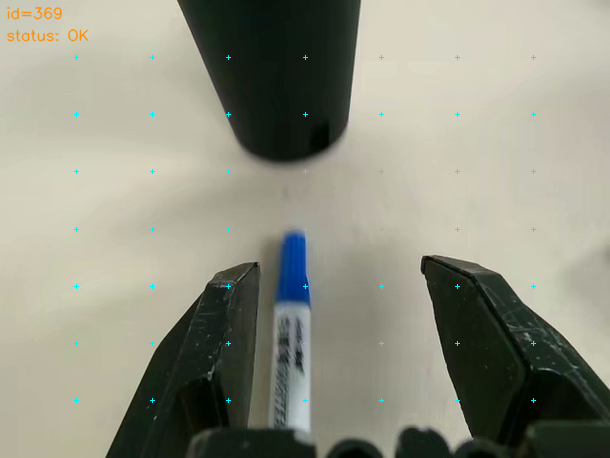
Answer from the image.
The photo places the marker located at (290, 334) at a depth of 11.3 centimeters.
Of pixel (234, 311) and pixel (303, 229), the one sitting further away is pixel (303, 229).
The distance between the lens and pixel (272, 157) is 15.5 centimeters.
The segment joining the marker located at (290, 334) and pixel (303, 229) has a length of 4.3 centimeters.
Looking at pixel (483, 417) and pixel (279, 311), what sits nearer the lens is pixel (483, 417).
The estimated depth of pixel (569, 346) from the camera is 6.4 centimeters.
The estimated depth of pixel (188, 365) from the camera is 6.2 centimeters.
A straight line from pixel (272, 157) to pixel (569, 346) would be 12.0 centimeters long.
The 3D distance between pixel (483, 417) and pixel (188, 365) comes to 5.5 centimeters.
